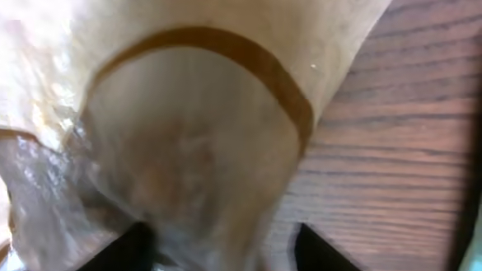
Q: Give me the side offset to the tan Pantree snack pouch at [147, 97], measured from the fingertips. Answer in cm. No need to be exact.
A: left by 3 cm
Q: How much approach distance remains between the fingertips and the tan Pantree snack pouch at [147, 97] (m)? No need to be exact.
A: 0.03 m
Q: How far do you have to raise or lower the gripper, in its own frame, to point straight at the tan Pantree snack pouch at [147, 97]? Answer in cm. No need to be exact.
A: up by 4 cm
